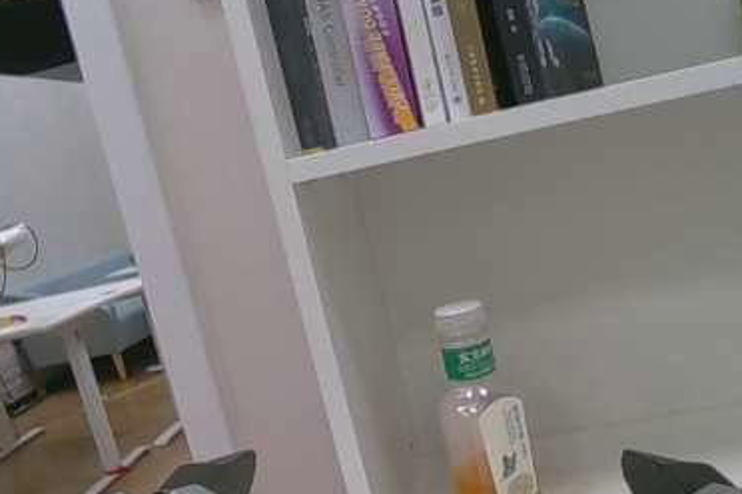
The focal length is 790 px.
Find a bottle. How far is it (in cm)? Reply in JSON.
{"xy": [483, 419], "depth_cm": 59.6}
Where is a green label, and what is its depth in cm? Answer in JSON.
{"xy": [465, 363], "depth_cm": 60.4}
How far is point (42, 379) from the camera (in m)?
4.702
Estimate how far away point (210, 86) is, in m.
0.794
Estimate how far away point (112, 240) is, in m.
5.382
